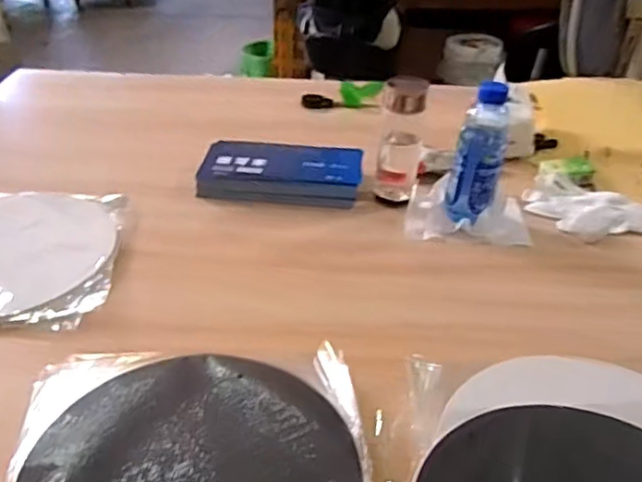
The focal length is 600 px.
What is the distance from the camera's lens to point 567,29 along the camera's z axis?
4.574 ft

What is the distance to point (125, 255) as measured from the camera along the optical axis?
82.1cm

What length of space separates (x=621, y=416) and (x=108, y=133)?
1203 mm

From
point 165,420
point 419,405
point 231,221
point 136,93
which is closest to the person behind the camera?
point 165,420

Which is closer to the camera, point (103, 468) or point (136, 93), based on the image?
point (103, 468)

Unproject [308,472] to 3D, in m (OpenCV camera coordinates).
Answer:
(-0.013, 0.206, 0.514)

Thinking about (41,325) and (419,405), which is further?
(41,325)

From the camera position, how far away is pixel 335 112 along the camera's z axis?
1306 mm

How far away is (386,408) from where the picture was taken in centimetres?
61.0

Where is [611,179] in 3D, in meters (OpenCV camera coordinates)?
(0.487, -0.098, 1.067)

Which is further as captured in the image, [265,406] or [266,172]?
[266,172]

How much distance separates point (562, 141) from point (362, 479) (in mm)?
854

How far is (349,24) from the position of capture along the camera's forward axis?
2.212 meters

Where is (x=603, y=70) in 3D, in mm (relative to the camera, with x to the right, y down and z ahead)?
(655, -387, 1506)

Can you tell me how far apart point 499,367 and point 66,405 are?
453mm

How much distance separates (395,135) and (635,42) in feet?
2.722

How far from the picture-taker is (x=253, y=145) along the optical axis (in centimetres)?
106.6

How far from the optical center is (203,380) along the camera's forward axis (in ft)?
1.966

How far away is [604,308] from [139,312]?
614mm

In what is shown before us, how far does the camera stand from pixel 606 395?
625 mm

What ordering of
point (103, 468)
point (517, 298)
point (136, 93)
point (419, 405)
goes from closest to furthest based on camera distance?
point (103, 468) < point (419, 405) < point (517, 298) < point (136, 93)

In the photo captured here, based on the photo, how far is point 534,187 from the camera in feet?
3.347

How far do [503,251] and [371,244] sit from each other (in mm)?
194
